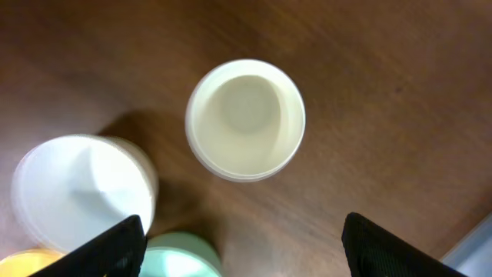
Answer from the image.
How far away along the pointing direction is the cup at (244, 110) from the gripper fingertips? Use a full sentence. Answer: Along the gripper's pointing direction, the cup at (244, 110) lies ahead of the fingertips by 15.9 centimetres.
